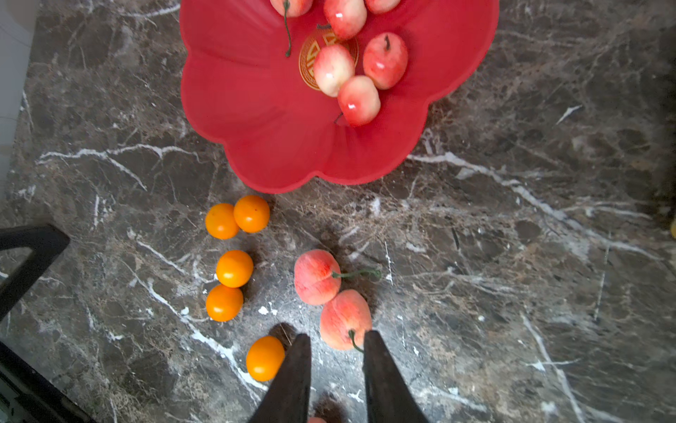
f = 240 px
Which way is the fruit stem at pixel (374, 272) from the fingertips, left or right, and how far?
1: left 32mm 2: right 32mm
2: right 32mm
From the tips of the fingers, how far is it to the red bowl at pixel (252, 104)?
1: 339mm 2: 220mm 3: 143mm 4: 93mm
2: 220mm
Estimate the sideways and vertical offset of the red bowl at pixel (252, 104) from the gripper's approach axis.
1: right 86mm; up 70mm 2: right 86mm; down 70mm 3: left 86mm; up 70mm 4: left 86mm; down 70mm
3: left 86mm; up 70mm
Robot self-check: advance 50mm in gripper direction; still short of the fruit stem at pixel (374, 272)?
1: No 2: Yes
2: Yes
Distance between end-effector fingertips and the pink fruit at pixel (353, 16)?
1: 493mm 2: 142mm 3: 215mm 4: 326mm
3: 215mm
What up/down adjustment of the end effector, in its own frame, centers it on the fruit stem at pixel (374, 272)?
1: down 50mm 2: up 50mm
1: down 50mm
